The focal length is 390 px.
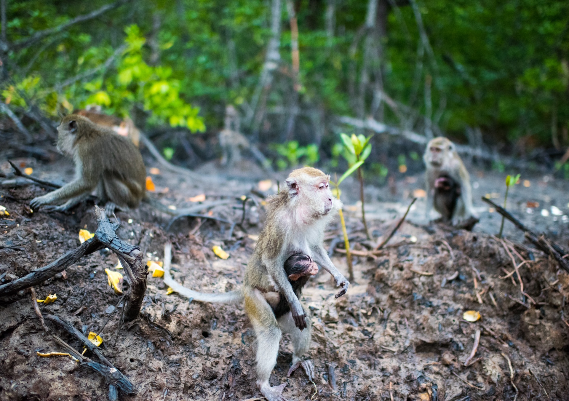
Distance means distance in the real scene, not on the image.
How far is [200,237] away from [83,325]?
186 centimetres

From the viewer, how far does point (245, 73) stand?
41.6 feet

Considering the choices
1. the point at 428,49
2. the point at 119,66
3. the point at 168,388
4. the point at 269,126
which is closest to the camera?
the point at 168,388

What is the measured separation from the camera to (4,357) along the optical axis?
9.32 feet

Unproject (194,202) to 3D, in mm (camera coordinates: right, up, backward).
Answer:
(-1368, -27, -6020)

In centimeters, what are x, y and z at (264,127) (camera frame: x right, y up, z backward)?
(-61, 221, -1188)

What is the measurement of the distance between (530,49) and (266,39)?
761 centimetres

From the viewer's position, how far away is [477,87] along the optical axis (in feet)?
43.1

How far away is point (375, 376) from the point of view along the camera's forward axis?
3684mm

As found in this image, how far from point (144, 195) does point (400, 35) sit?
12333 millimetres

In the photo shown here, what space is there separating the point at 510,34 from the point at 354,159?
1005cm

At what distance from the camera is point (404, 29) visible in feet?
35.5

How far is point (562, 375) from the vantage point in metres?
3.90

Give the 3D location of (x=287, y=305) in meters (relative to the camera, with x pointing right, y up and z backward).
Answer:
(0.02, -0.92, -3.47)

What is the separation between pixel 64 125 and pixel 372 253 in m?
3.93

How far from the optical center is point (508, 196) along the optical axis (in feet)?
26.4

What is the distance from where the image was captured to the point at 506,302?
4.34 meters

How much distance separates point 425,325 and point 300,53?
31.7 ft

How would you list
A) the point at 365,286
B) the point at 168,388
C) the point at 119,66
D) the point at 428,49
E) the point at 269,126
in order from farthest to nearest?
the point at 269,126 → the point at 428,49 → the point at 119,66 → the point at 365,286 → the point at 168,388

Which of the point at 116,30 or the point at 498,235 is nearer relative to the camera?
the point at 498,235

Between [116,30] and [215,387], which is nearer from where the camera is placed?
[215,387]

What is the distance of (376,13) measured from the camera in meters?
12.0

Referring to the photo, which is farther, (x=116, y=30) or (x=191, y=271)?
(x=116, y=30)
